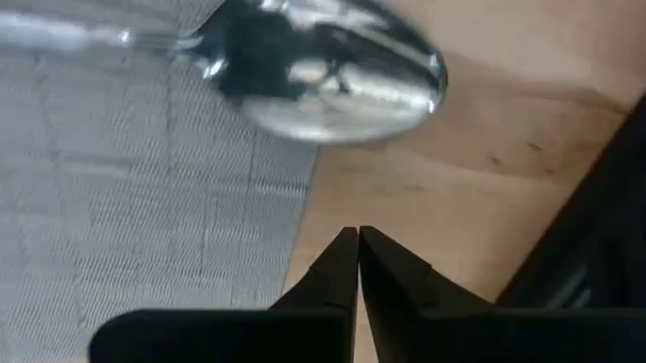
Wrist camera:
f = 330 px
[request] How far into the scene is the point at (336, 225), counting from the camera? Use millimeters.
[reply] 127
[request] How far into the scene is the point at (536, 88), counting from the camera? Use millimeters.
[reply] 110
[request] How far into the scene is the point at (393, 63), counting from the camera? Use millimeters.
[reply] 93
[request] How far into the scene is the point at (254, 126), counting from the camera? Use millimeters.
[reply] 100
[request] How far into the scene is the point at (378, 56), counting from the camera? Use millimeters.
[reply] 92
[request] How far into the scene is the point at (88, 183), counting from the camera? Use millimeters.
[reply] 101
